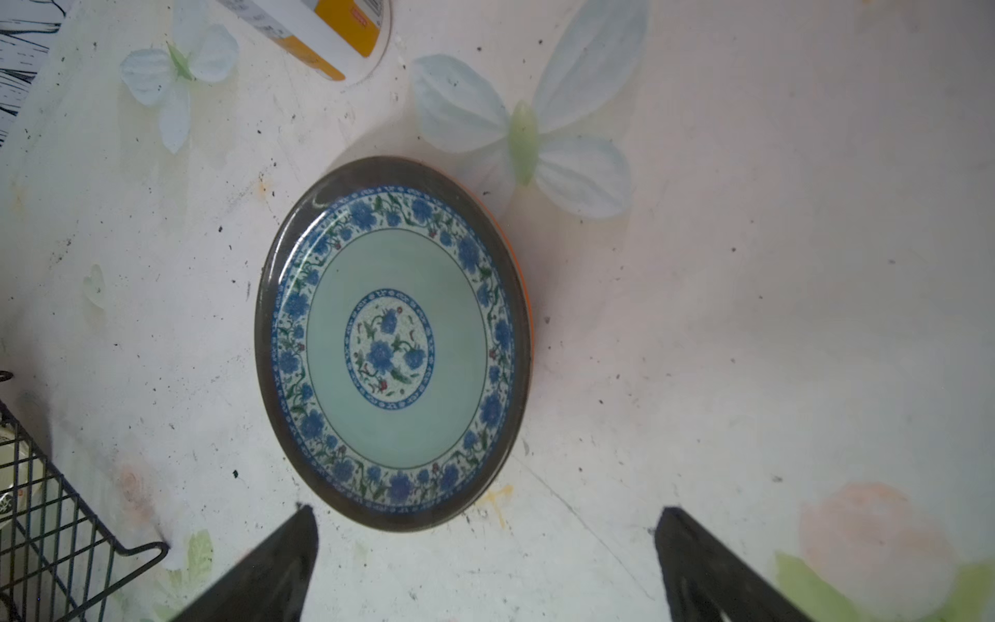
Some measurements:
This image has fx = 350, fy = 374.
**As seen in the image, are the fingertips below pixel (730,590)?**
no

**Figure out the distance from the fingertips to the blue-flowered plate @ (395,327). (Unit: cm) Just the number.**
9.7

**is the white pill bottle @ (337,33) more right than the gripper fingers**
no

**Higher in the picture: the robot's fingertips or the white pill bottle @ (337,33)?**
the white pill bottle @ (337,33)

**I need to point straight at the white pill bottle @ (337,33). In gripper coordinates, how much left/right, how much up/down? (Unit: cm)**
left: 6.2 and up: 12.6

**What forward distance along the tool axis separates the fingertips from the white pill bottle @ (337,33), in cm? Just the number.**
12.5

